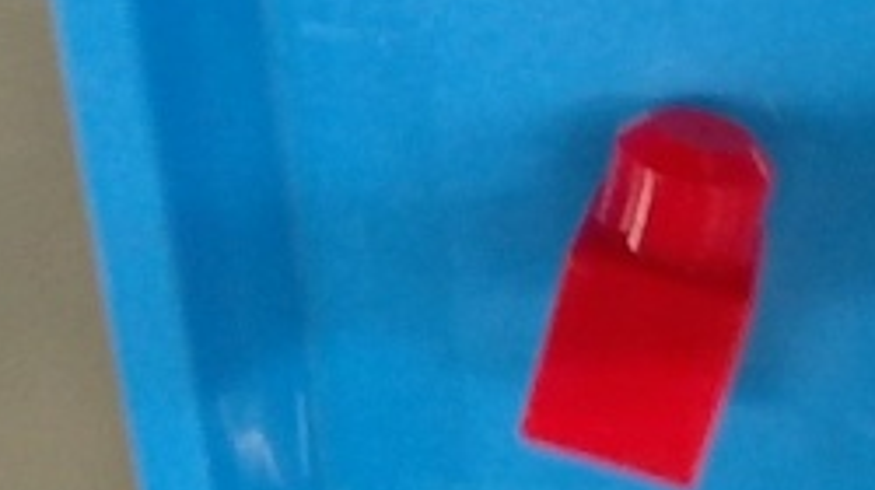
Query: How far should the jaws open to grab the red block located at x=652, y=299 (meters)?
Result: It measures about 0.030 meters.
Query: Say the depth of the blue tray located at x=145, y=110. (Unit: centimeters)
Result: 22.3 centimeters from the camera.
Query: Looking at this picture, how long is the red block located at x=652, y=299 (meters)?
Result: Somewhere around 0.061 meters.
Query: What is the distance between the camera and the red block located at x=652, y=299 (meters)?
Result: Roughly 0.214 meters from the viewpoint.
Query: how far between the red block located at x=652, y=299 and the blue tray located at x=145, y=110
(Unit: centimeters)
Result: About 8.9 centimeters.
